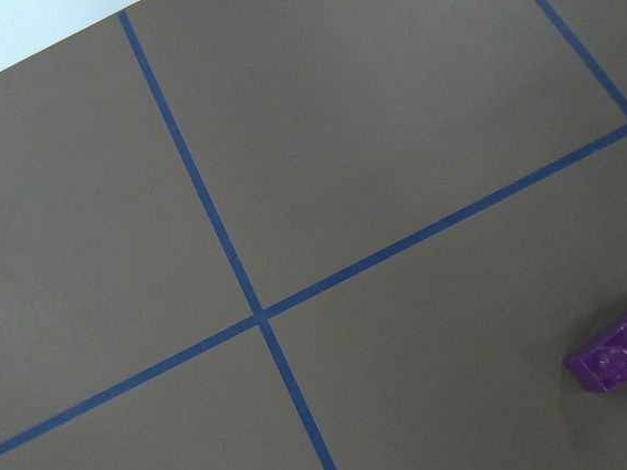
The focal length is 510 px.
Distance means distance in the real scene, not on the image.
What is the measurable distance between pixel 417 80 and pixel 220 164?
219mm

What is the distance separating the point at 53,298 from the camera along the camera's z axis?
50.7cm

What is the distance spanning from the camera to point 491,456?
16.88 inches

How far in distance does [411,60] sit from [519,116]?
12.2 centimetres

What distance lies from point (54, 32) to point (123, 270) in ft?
1.04

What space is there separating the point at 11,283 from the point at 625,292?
58.3 centimetres

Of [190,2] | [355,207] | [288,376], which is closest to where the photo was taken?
[288,376]

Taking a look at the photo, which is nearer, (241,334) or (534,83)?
(241,334)

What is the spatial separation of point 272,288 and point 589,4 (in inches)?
17.03

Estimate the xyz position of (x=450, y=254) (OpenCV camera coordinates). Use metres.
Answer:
(0.126, 0.018, 0.478)

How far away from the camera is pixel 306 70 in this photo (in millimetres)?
549

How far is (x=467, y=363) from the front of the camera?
45.1 centimetres

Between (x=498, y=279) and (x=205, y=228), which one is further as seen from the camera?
(x=205, y=228)

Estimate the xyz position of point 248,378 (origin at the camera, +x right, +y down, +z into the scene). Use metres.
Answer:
(-0.060, 0.131, 0.466)

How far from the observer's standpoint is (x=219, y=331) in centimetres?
48.1

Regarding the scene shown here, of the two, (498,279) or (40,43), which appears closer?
(498,279)

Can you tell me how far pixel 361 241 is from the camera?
49.1cm

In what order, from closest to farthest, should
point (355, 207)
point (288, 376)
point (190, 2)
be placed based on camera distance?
1. point (288, 376)
2. point (355, 207)
3. point (190, 2)

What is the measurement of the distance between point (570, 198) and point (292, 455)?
34.2 cm

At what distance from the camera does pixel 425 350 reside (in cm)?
45.7

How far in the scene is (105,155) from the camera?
546mm

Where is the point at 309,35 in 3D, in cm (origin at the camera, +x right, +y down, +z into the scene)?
(-0.5, -21.6, 56.1)

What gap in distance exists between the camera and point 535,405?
43.6 centimetres
